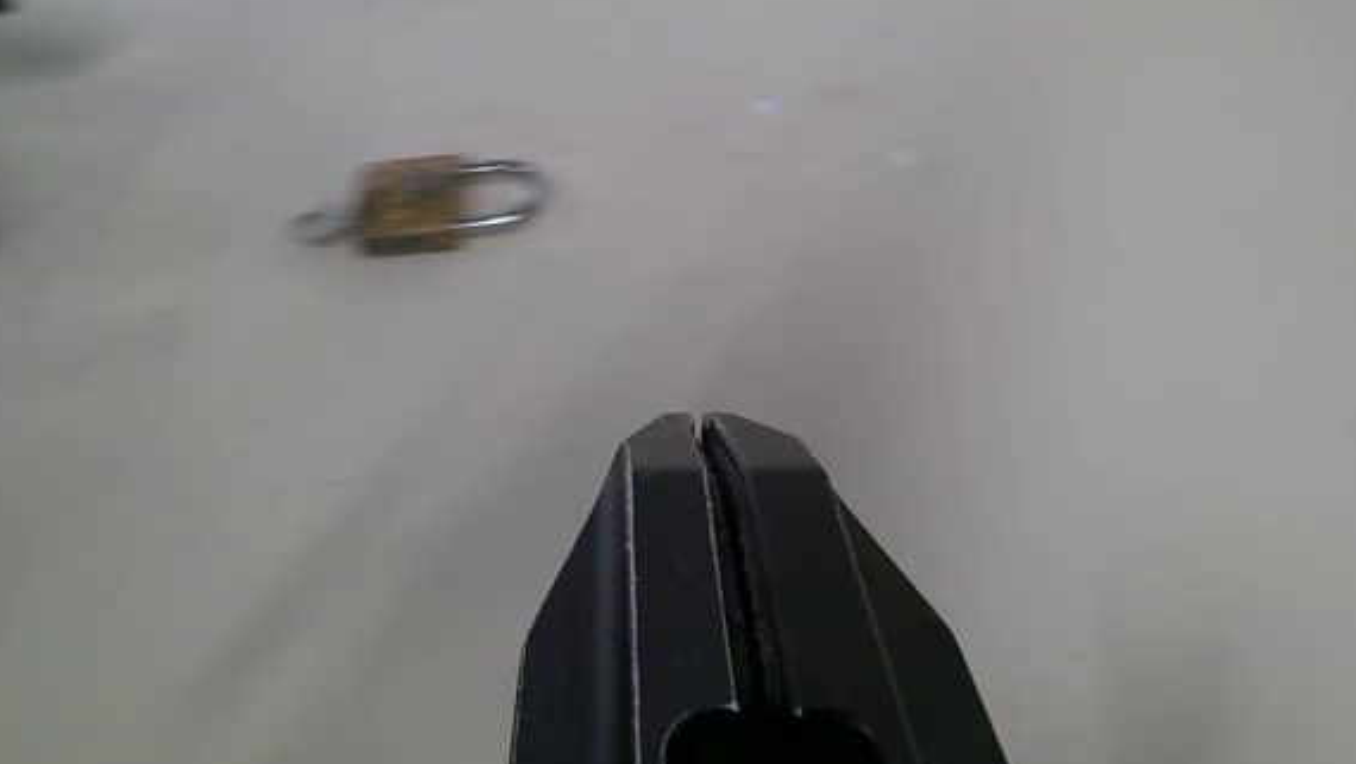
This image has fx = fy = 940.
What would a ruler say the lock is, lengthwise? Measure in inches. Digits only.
2.2
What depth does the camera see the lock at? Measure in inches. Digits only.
8.1
